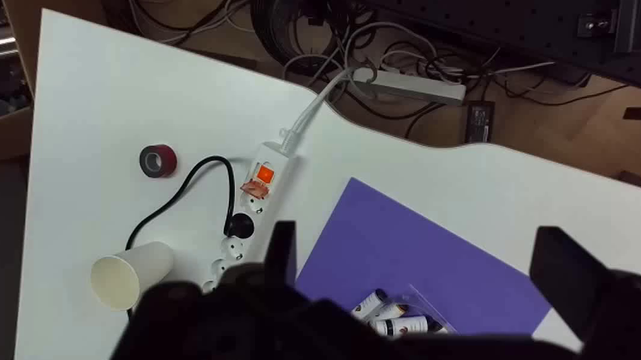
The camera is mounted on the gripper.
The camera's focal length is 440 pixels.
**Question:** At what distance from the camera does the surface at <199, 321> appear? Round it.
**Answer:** 11 centimetres

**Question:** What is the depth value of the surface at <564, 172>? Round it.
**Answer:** 55 centimetres

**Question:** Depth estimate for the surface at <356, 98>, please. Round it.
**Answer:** 134 centimetres

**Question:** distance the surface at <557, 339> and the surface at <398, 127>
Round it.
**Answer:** 83 centimetres

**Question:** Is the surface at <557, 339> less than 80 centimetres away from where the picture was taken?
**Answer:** yep

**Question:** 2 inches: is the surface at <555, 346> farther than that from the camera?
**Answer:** yep

